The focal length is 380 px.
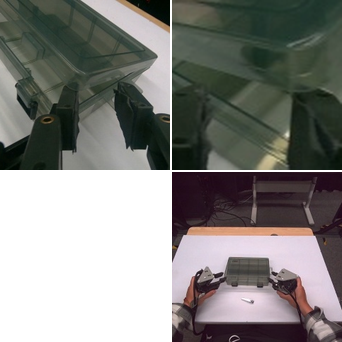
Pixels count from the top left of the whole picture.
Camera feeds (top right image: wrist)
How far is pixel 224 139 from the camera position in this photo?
0.148 meters

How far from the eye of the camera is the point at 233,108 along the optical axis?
0.367ft

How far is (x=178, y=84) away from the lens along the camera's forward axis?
13.1 centimetres

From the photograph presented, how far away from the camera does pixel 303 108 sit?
0.098m

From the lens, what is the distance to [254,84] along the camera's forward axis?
0.184 m

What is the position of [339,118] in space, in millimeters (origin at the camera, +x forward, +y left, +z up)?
(91, -19, -8)

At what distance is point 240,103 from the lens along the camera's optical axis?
17.6 cm

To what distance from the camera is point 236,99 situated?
0.177 meters

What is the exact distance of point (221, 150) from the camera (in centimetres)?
15.3

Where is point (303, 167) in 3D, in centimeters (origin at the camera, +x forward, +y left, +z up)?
(9.4, -1.1, -2.1)
